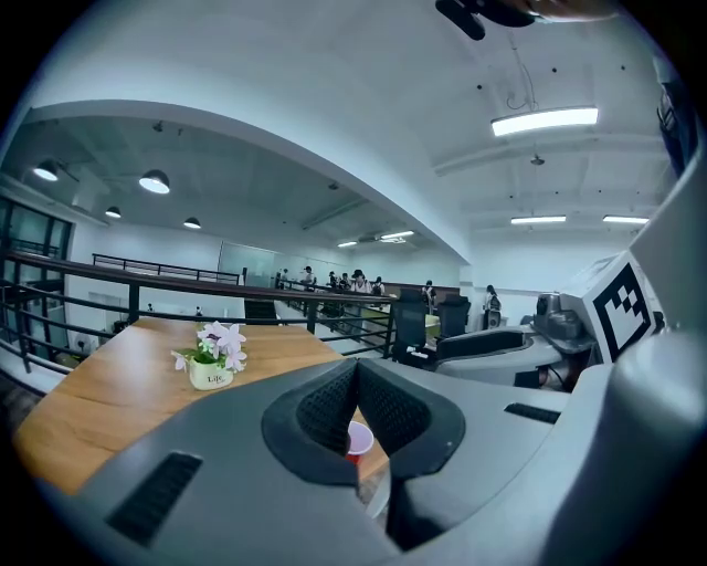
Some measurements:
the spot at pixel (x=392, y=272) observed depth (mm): 6082
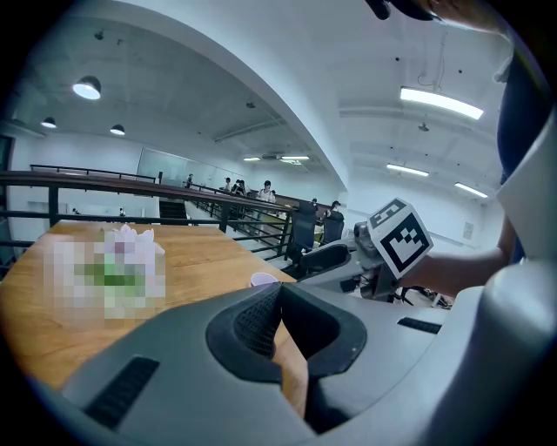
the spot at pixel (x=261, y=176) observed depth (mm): 5966
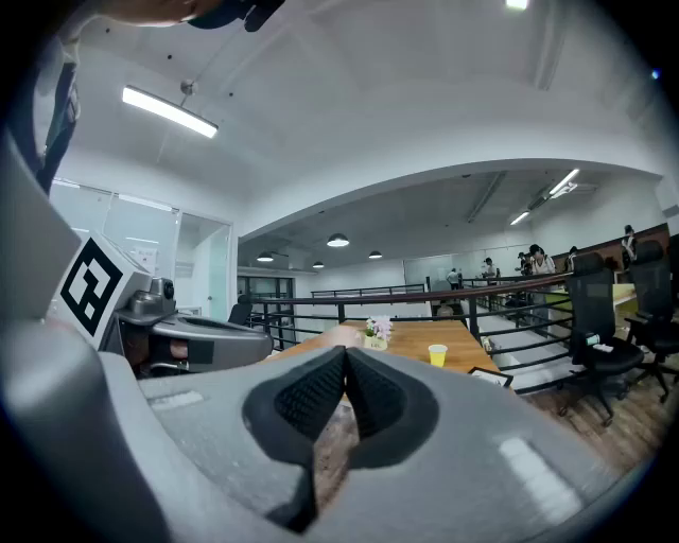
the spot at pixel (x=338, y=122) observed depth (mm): 1865
